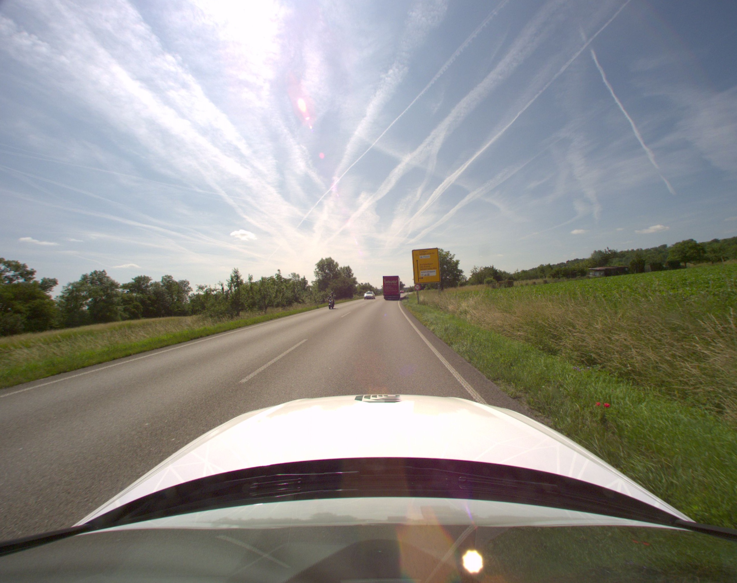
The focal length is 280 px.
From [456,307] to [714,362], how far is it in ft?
42.8

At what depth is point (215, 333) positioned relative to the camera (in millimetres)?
11210

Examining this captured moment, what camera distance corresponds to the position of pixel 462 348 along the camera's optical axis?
261 inches

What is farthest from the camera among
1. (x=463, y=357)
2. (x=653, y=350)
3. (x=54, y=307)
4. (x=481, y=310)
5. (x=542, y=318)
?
(x=481, y=310)

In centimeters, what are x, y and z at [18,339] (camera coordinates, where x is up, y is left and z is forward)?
(-49, 353, 274)

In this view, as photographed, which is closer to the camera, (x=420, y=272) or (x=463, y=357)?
(x=463, y=357)

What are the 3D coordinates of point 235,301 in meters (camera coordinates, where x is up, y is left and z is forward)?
(-0.95, 11.69, 23.29)

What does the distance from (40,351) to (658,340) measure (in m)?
7.95

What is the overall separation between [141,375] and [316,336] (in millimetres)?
4896

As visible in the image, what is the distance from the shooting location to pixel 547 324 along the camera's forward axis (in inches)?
265

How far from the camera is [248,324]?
1410 cm

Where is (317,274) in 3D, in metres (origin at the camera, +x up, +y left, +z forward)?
(3.91, 14.32, 70.41)

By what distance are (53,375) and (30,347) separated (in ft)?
1.27

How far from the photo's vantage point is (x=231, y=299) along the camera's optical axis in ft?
76.0

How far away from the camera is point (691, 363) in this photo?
370 centimetres

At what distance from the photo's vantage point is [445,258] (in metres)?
61.7

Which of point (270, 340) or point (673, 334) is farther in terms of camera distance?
point (270, 340)

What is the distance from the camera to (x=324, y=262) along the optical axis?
68.1 metres

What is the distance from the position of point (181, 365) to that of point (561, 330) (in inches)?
327

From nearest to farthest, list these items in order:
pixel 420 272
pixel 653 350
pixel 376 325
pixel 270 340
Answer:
pixel 653 350 → pixel 270 340 → pixel 376 325 → pixel 420 272

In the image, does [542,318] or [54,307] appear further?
[542,318]

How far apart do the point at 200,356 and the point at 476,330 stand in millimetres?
7552

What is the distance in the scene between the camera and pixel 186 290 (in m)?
24.4
